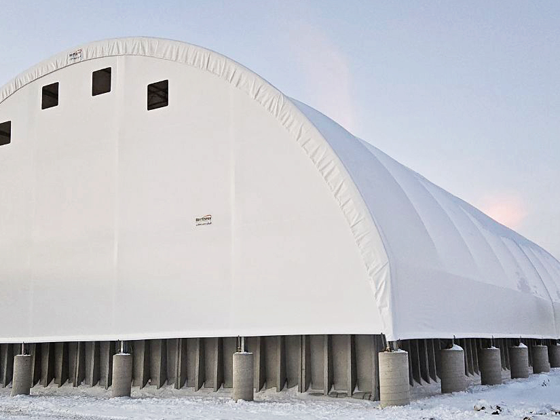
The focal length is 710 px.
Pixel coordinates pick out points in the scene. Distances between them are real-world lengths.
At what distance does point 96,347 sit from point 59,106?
344 inches

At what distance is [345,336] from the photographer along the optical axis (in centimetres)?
2039

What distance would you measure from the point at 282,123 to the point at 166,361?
29.2 feet

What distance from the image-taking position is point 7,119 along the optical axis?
89.2 feet

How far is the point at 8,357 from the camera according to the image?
2783 centimetres

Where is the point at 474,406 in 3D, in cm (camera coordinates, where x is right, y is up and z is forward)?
(476, -483, 1716)

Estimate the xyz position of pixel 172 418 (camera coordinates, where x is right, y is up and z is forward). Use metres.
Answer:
(-2.45, -4.79, 16.24)

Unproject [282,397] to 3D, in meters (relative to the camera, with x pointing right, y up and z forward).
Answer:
(0.08, -5.42, 20.34)

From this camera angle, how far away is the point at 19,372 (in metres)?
24.0

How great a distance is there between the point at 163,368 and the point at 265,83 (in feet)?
32.3

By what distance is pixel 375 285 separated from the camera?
59.6 feet

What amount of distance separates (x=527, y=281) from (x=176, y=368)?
18405 millimetres

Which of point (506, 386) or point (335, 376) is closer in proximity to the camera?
point (335, 376)

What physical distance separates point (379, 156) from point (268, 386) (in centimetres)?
947

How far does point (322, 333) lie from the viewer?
19.0 meters

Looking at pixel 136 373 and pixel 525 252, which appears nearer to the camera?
pixel 136 373

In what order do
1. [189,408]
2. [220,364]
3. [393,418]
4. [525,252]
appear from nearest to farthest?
1. [393,418]
2. [189,408]
3. [220,364]
4. [525,252]

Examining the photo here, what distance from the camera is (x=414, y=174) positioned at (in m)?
30.5

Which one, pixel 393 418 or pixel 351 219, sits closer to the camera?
pixel 393 418

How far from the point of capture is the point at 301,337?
20896 mm

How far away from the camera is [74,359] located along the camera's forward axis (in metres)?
25.8

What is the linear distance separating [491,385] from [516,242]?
53.0 ft

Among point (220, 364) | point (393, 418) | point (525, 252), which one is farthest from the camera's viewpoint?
point (525, 252)
